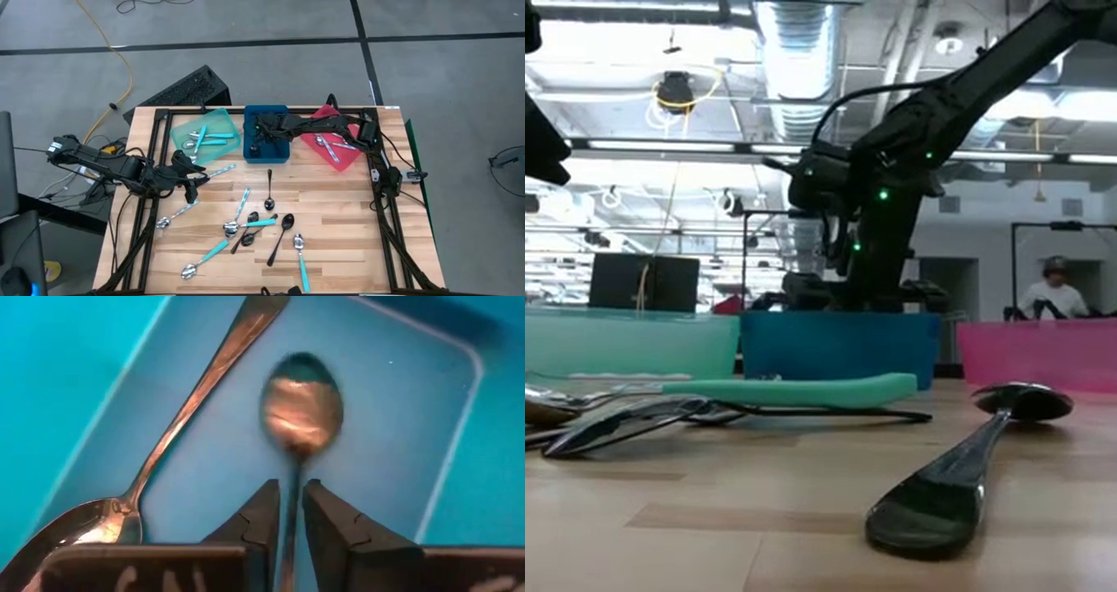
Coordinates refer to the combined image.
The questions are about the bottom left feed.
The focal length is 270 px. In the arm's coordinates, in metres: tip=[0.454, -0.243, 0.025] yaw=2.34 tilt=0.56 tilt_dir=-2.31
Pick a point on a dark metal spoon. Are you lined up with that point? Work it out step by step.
Dark metal spoon: pixel (300, 403)
Spot straight below the gripper: (289, 492)
Error right in the image ≈ 0.006 m
Error up in the image ≈ 0.039 m
Image right, in the arm's axes = (cos(yaw), sin(yaw)) = (cos(2.34), sin(2.34)) = (-0.696, 0.718)
Image up, in the arm's axes = (-sin(yaw), cos(yaw)) = (-0.718, -0.696)
Move = error right × image right + error up × image up = 0.006 × (-0.696, 0.718) + 0.039 × (-0.718, -0.696) = (-0.032, -0.023) m
Target = tip + move = (0.454, -0.243) + (-0.032, -0.023) = (0.422, -0.266) m
Length of the move = √((-0.032)² + (-0.023)²) = 0.039 m
Lined up (within 0.02 m)? 0.039 ≥ 0.02, so no
